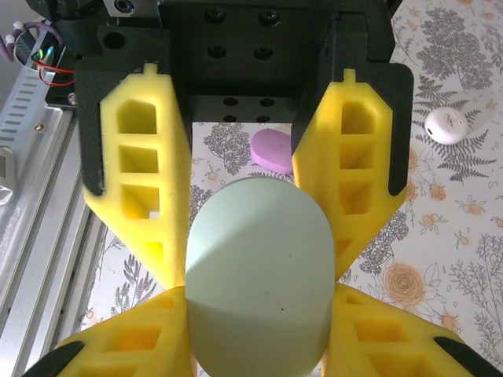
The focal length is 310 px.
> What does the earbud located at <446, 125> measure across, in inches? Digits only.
1.8
